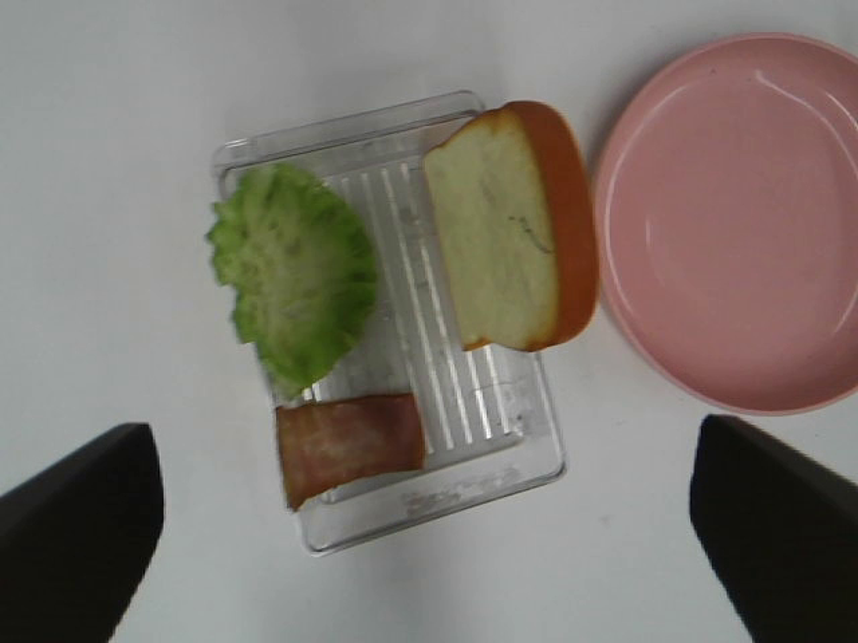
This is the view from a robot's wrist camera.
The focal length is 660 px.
<question>In this image, is the tray at (484, 402) less than 49 centimetres from the tips of the fingers? Reply YES or NO.</question>
<answer>YES.</answer>
<question>What about the pink plate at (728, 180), within 15 centimetres of the jaw tips? Reply YES or NO.</question>
<answer>NO.</answer>
<question>Going 9 centimetres along the direction the fingers point: short of the bacon still? Reply YES or NO.</question>
<answer>YES.</answer>
